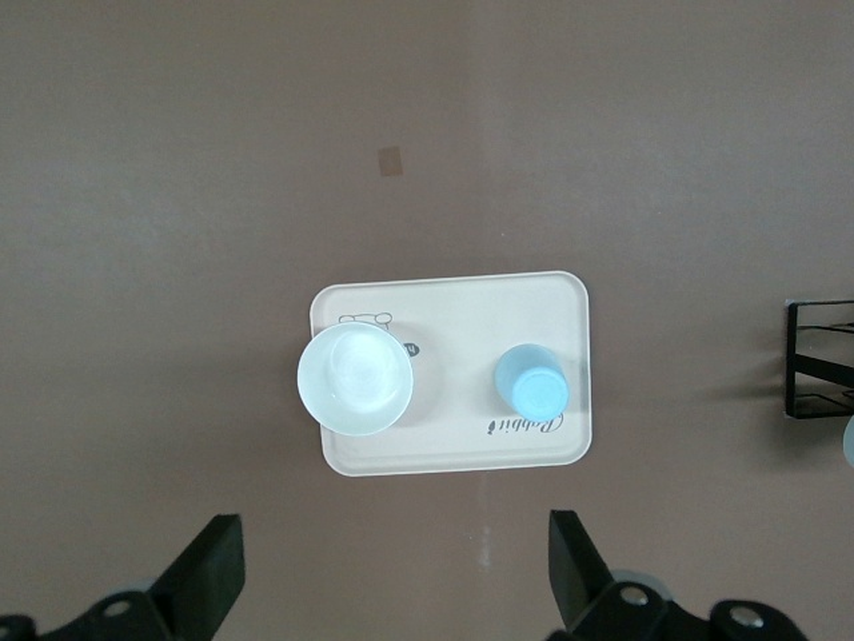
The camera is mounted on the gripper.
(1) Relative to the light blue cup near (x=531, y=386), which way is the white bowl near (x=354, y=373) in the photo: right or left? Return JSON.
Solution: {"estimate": "left"}
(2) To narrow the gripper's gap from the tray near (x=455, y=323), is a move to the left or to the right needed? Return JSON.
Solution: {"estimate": "right"}
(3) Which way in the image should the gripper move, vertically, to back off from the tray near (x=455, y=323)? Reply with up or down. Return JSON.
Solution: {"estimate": "down"}
